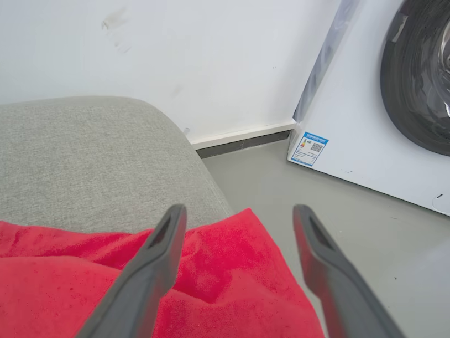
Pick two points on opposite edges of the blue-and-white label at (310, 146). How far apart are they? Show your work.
Physical size ≈ 9.6 cm
Opposite edges: (301, 163), (317, 135)
Size in the image = √((317 − 301)² + (163 − 135)²) = 32 px
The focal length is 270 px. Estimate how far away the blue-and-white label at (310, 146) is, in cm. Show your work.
Depth = focal length × physical size ÷ size in the image = 270 × 9.6 ÷ 32 = 81.0 cm
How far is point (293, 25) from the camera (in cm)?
59.0
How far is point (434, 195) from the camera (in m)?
0.793
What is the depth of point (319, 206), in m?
0.773
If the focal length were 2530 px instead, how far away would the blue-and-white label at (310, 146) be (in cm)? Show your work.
Depth = focal length × physical size ÷ size in the image = 2530 × 9.6 ÷ 32 = 759.0 cm
